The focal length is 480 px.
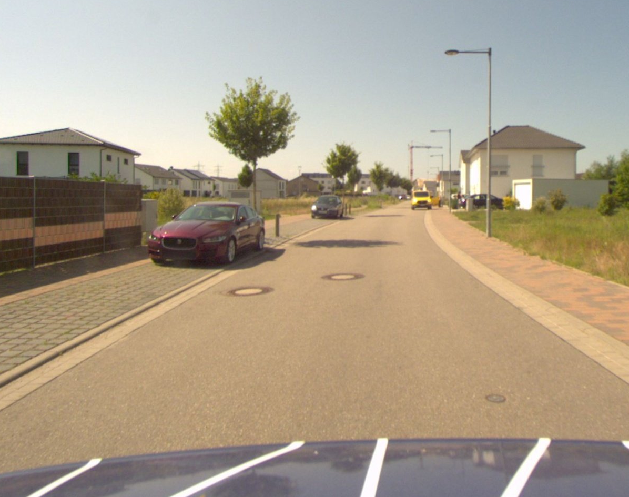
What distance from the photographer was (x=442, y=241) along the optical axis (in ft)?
53.6

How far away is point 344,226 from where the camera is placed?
81.9ft

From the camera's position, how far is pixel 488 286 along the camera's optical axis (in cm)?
833

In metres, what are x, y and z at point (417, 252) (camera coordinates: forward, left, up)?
(13.70, -3.11, -0.10)

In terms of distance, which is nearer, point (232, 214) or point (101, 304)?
point (101, 304)

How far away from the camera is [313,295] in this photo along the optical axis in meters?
8.40

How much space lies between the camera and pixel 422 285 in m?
8.81

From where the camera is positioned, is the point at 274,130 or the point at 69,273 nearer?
the point at 69,273

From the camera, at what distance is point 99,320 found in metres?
7.30

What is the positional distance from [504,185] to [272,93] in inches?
1273

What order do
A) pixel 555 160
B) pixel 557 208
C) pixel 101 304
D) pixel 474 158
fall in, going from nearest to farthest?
pixel 101 304, pixel 557 208, pixel 555 160, pixel 474 158

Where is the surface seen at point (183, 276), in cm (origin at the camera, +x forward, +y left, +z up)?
(1091, 266, -55)

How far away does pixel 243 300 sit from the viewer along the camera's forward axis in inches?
331

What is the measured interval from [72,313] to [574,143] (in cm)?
4464

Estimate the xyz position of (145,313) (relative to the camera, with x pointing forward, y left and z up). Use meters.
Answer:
(7.65, 2.40, -0.91)

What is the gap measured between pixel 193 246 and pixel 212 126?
6695mm

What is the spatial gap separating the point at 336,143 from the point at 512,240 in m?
23.0

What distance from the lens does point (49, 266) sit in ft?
37.1

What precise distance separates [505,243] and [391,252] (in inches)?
146

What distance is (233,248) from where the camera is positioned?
11.8 metres

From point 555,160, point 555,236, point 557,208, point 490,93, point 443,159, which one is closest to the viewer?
point 555,236

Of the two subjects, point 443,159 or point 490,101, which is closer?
point 490,101

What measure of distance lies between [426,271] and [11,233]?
823 centimetres
